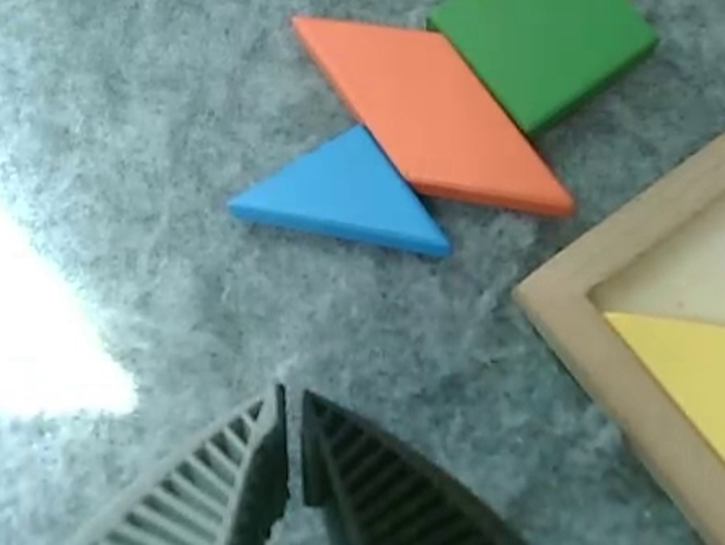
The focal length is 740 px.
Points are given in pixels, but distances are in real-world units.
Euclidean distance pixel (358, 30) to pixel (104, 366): 3.2 in
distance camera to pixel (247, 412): 4.6 in
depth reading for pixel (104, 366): 5.5 in
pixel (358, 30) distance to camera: 5.9 in
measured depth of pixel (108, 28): 6.3 in
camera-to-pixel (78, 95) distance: 6.1 in
